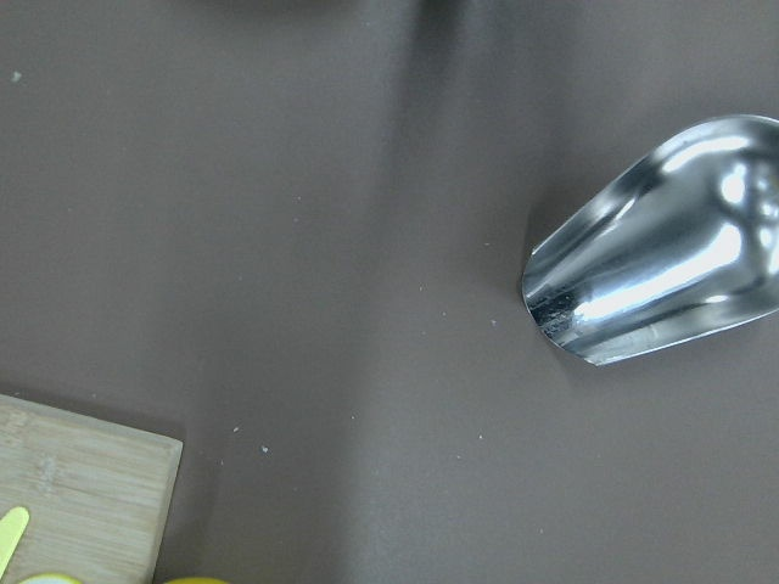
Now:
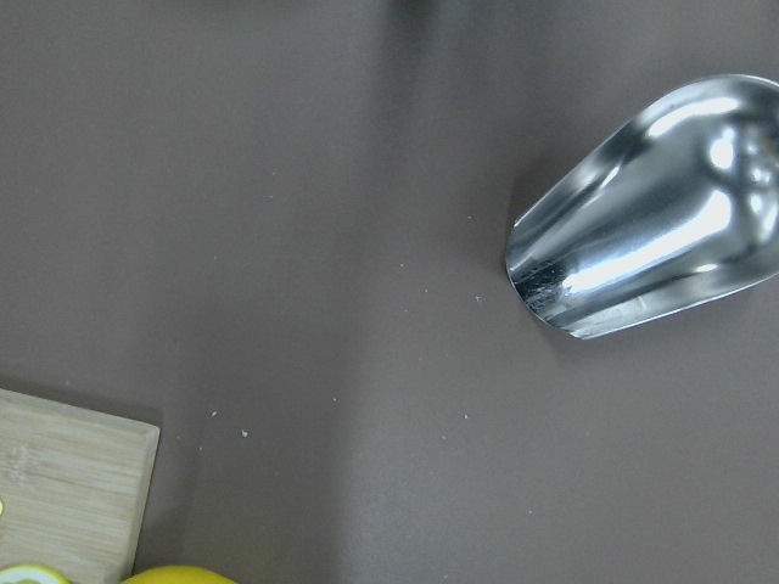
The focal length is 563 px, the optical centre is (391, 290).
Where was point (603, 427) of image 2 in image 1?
[613, 450]
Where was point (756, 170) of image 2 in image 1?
[765, 205]
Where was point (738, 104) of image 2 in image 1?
[748, 142]
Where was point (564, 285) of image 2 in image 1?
[576, 312]
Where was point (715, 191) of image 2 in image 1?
[725, 224]
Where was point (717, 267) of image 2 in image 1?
[727, 298]
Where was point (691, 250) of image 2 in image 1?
[702, 280]
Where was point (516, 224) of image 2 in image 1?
[534, 252]
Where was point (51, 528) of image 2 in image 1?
[76, 538]
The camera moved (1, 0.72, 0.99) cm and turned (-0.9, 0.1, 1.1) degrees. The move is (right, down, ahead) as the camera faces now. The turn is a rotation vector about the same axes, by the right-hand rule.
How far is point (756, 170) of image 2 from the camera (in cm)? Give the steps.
Match in image 1: (765, 205)
Lens distortion: small
Without the rotation = (765, 205) rotated by (0.9, -0.1, -1.1) degrees = (763, 189)
Parallax in y = 189 − 170 = 19 px
Pixels from centre = 189 − 290 = -101 px
Depth = (focal length × move down − pixels from centre × move ahead) / parallax = (563 × 0.72 − (-101) × 0.99) / 19 = (405.36 − (-99.99)) / 19 = 505.35 / 19 = 26.6 cm
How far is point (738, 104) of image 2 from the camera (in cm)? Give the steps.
Match in image 1: (748, 142)
Lens distortion: small
Without the rotation = (748, 142) rotated by (0.9, -0.1, -1.1) degrees = (745, 126)
Parallax in y = 126 − 104 = 22 px
Pixels from centre = 126 − 290 = -164 px
Depth = (focal length × move down − pixels from centre × move ahead) / parallax = (563 × 0.72 − (-164) × 0.99) / 22 = (405.36 − (-162.36)) / 22 = 567.72 / 22 = 25.8 cm
